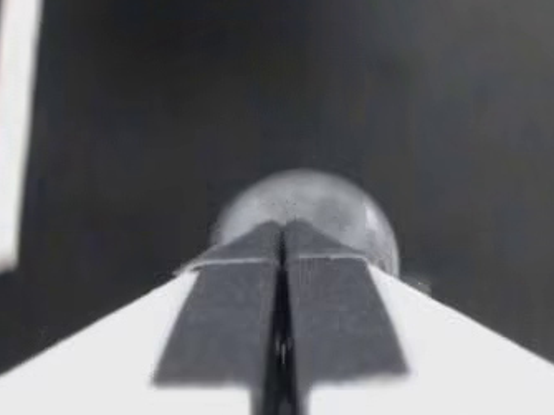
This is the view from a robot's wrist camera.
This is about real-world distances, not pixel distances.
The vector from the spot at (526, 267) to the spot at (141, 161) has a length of 10.8 cm.
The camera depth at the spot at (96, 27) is 29.5 cm.
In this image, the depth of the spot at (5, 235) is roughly 26.9 cm.
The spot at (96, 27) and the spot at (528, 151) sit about 12.7 cm from each other.
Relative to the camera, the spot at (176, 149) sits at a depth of 28.5 cm.
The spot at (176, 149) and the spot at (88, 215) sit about 3.0 cm from each other.
